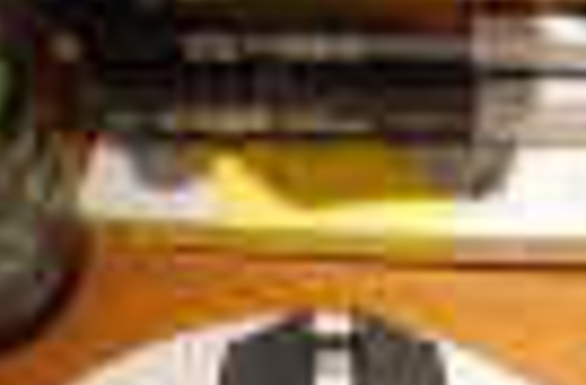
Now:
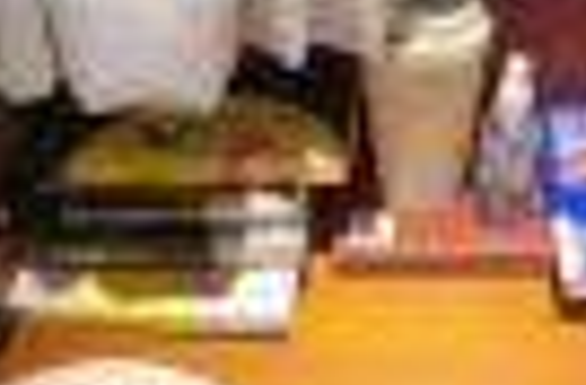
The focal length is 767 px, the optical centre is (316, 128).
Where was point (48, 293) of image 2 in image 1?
[155, 189]
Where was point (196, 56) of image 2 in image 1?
out of view
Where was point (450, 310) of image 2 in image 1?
out of view
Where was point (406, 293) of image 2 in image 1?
out of view
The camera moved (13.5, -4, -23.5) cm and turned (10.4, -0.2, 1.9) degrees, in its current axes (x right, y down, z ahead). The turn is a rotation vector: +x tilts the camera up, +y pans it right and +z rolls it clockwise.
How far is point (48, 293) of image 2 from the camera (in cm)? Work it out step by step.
Match in image 1: (155, 189)
Lens distortion: too large to triangulate
Estimated depth ~ 53.6 cm
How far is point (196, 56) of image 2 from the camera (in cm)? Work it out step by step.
Match in image 1: out of view, so can't triangulate
Estimated depth ~ 39.3 cm
